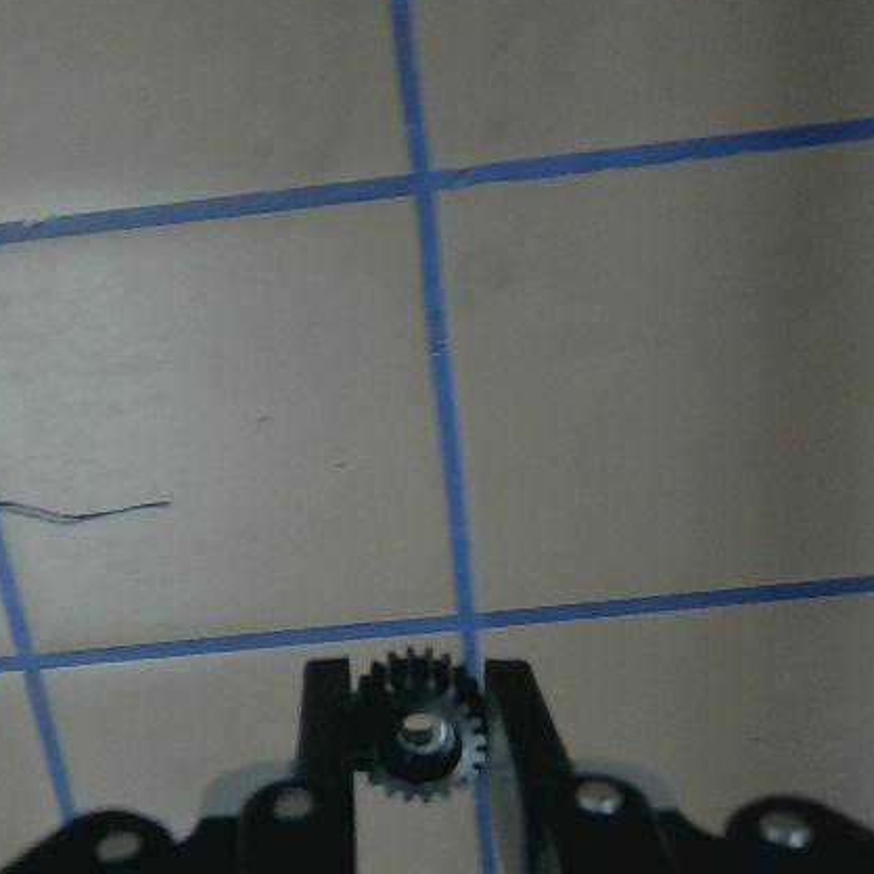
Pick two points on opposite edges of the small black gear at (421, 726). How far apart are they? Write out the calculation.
True size ≈ 2.2 cm
Edges: (419, 655), (425, 799)
Apparent size = sqrt((425 - 419)^2 + (799 - 655)^2) = 144 px
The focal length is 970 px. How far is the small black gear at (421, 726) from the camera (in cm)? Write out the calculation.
Depth = focal length * true size / apparent size = 970 * 2.2 / 144 = 14.8 cm
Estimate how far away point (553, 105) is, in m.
0.446
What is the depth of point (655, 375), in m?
0.487
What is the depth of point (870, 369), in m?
0.484
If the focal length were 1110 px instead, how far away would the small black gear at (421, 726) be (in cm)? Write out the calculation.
Depth = focal length * true size / apparent size = 1110 * 2.2 / 144 = 17.0 cm
